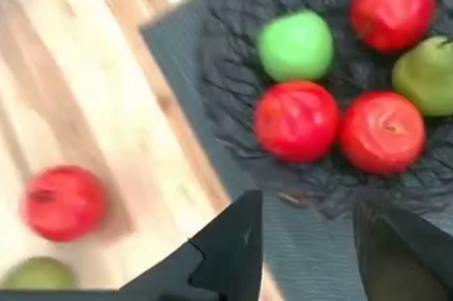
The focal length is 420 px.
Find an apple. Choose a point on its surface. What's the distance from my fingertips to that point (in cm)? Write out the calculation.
Where the fingertips would meet: at (310, 207), depth ≈ 10.9 cm
Apple: at (297, 36), depth ≈ 41.7 cm
Forward = object depth − fingertip depth = 41.7 − 10.9 = 30.8 cm
Right of the fingertips ≈ 1.7 cm
Down from the fingertips ≈ -11.6 cm
Distance = √(forward² + right² + down²) = √(30.8² + 1.7² + (-11.6)²) = 33.0 cm
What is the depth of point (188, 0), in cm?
54.1
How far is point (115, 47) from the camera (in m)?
0.541
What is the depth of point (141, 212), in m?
0.486
